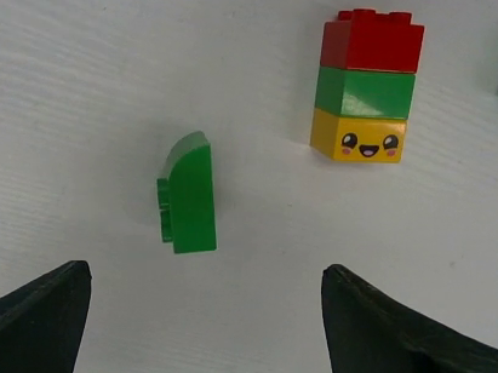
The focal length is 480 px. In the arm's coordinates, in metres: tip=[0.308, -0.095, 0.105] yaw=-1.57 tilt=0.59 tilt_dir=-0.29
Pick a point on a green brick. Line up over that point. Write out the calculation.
Green brick: pixel (189, 198)
Where the gripper would land: (182, 219)
Offset right in the image ≈ 0.003 m
Offset up in the image ≈ 0.009 m
Image right, in the arm's axes = (cos(yaw), sin(yaw)) = (cos(-1.57), sin(-1.57)) = (0.001, -1.000)
Image up, in the arm's axes = (-sin(yaw), cos(yaw)) = (1.000, 0.001)
Move = offset right * image right + offset up * image up = 0.003 * (0.001, -1.000) + 0.009 * (1.000, 0.001) = (0.009, -0.003) m
Target = tip + move = (0.308, -0.095) + (0.009, -0.003) = (0.317, -0.098) m
Length of the move = sqrt(0.009^2 + (-0.003)^2) = 0.009 m
Lined up to begin with (within 0.02 m)? 0.009 < 0.02, so yes
